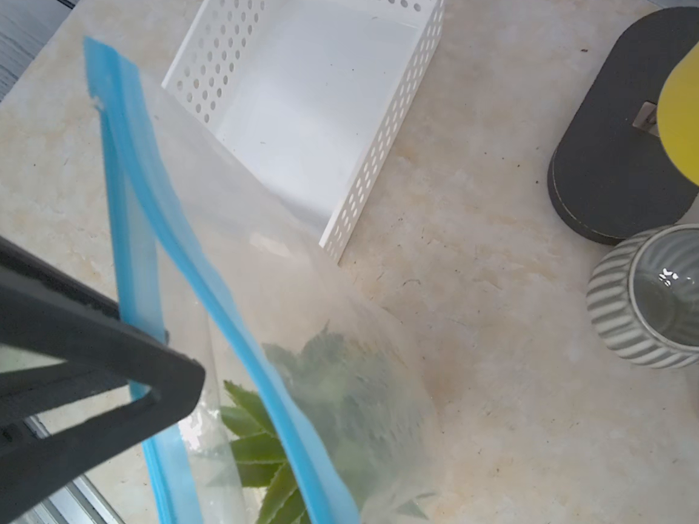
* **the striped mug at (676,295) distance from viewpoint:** 0.29 m.
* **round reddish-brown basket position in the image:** Not found.
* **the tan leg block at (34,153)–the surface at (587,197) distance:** No tan leg block visible.
